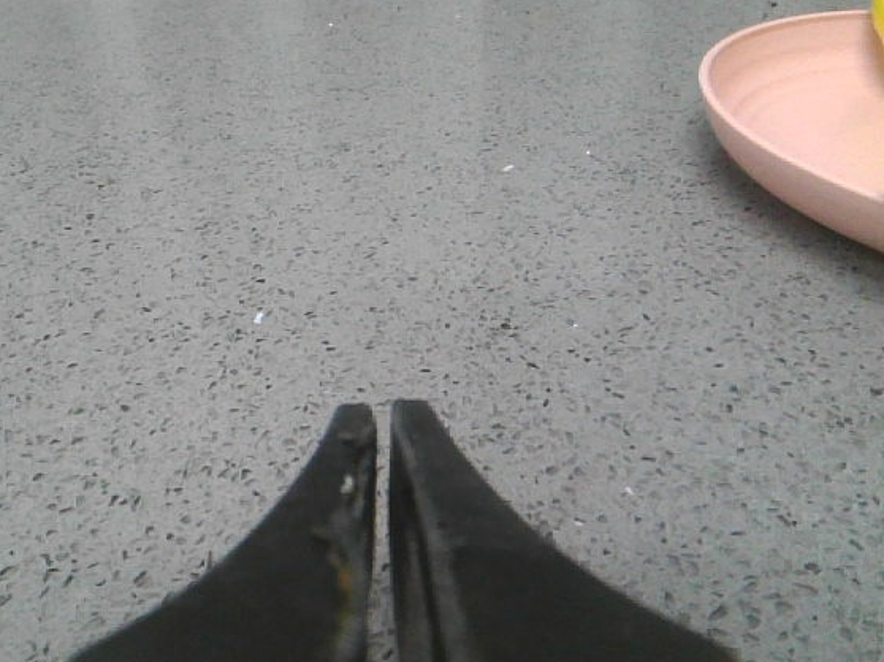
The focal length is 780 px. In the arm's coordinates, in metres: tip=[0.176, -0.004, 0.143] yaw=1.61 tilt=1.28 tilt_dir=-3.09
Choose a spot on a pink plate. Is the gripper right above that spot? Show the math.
Pink plate: pixel (794, 84)
Spot straight below the gripper: (374, 641)
Error right in the image ≈ 0.172 m
Error up in the image ≈ 0.231 m
Image right, in the arm's axes = (cos(yaw), sin(yaw)) = (cos(1.61), sin(1.61)) = (-0.039, 0.999)
Image up, in the arm's axes = (-sin(yaw), cos(yaw)) = (-0.999, -0.039)
Move = error right × image right + error up × image up = 0.172 × (-0.039, 0.999) + 0.231 × (-0.999, -0.039) = (-0.237, 0.163) m
Target = tip + move = (0.176, -0.004) + (-0.237, 0.163) = (-0.061, 0.159) m
Length of the move = √((-0.237)² + 0.163²) = 0.288 m
Lined up (within 0.02 m)? 0.288 ≥ 0.02, so no
